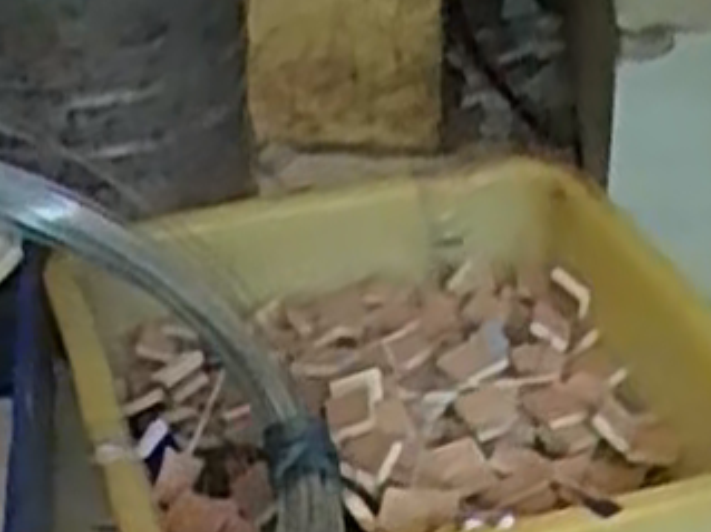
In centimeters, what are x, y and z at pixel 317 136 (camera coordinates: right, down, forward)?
(-2.6, -8.7, 111.6)

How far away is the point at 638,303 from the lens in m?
0.80

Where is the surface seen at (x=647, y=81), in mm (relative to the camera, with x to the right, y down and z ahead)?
(138, -87, 799)

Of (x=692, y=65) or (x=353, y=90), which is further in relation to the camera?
(x=353, y=90)

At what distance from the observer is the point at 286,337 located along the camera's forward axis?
78.1cm

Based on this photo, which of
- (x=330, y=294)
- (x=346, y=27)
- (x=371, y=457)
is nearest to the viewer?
(x=371, y=457)

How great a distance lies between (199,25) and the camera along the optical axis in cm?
79.2

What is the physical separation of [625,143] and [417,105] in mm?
328

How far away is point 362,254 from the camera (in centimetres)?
83.0

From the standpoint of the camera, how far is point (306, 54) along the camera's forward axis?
1.09 m

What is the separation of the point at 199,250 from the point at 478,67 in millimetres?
494

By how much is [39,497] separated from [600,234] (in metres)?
0.31

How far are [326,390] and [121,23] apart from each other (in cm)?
19.9

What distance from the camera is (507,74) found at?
3.968 feet

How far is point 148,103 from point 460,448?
0.767 ft

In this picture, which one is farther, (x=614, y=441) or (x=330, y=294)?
(x=330, y=294)

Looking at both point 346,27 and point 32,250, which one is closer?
point 32,250

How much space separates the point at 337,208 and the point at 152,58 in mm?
120

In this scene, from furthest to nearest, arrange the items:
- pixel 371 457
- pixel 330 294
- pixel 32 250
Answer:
pixel 330 294 → pixel 32 250 → pixel 371 457

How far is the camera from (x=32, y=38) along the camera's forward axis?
0.75 m

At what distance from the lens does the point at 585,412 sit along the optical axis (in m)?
0.71

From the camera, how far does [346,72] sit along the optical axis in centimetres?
110.3

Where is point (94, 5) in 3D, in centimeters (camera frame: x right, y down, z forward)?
(-11.9, -11.9, 75.0)
